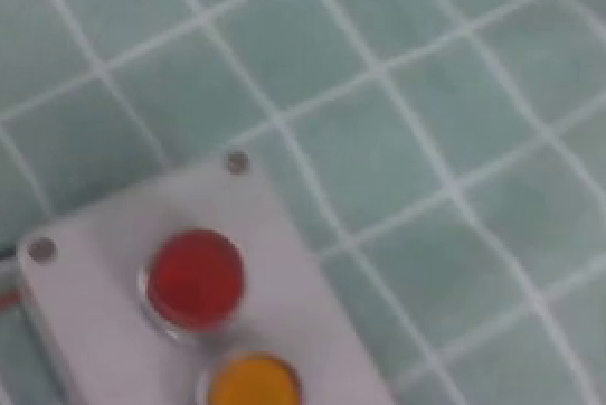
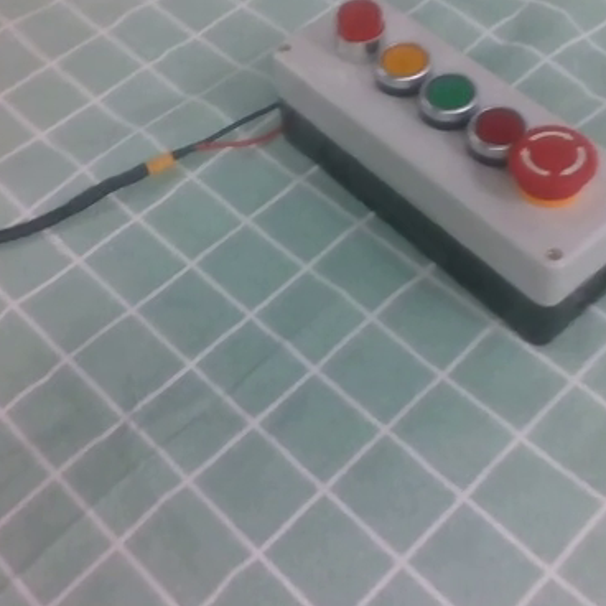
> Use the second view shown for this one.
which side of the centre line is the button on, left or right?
right
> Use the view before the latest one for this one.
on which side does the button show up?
left
